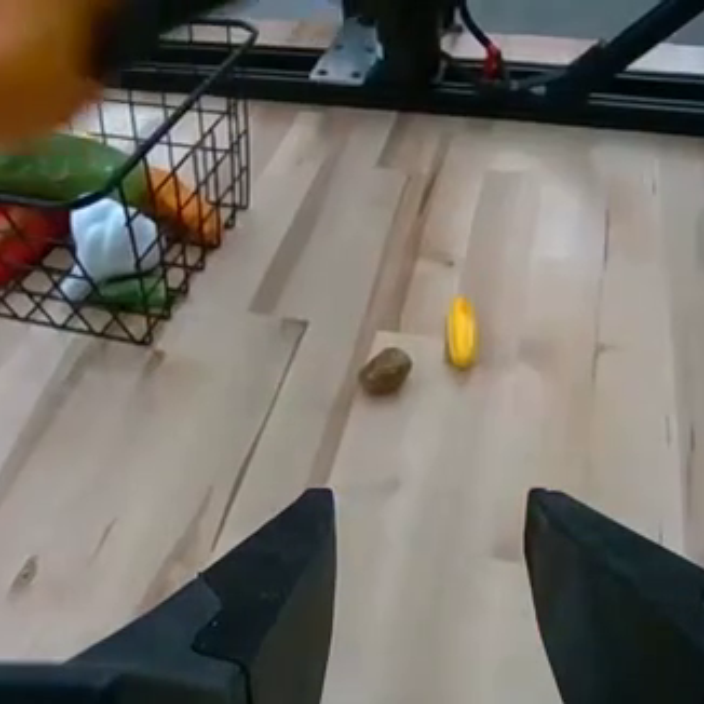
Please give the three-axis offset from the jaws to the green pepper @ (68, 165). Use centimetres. 20.9 centimeters left, 4.1 centimeters up, 38.4 centimeters forward
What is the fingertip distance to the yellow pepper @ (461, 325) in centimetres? 31.8 centimeters
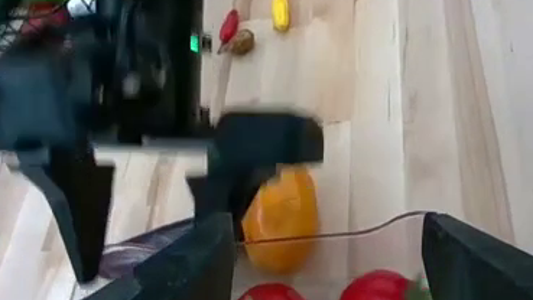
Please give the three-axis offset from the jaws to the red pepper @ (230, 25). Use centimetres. 7.4 centimeters left, 0.9 centimeters up, 43.2 centimeters forward
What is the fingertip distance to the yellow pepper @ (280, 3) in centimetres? 43.7 centimeters
